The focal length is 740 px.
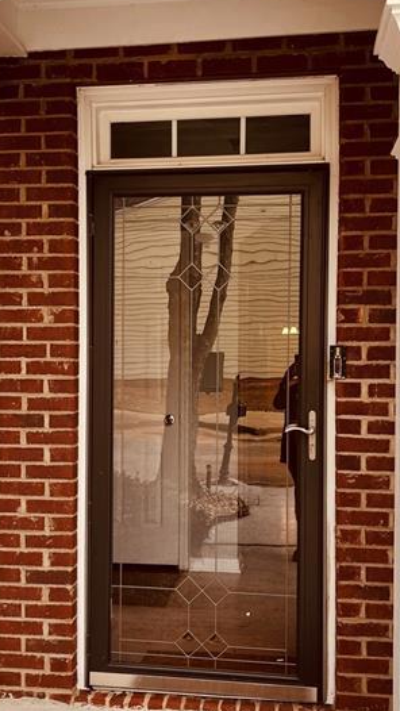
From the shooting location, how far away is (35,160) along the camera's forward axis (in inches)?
123

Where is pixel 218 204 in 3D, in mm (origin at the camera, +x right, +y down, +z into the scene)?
(76, -632, 3102)

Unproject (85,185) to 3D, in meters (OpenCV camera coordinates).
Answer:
(-0.49, -0.72, 3.15)

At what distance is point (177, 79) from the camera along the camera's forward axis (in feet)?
10.0

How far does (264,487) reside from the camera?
10.2ft

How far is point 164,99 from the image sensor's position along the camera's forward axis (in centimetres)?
310

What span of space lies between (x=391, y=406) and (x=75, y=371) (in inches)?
51.5

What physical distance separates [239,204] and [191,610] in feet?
5.72

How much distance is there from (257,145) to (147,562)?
6.02 ft

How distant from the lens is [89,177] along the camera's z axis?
3.15m

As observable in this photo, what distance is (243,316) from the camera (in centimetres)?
311

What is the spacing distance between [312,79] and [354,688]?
8.08 ft

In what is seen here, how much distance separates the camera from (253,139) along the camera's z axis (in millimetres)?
3084

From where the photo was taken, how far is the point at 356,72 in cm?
296

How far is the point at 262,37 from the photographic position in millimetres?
2998

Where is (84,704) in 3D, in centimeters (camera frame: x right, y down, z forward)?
(-48, 146, 304)

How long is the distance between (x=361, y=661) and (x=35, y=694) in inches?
54.1

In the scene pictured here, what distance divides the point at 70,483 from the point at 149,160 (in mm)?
1403
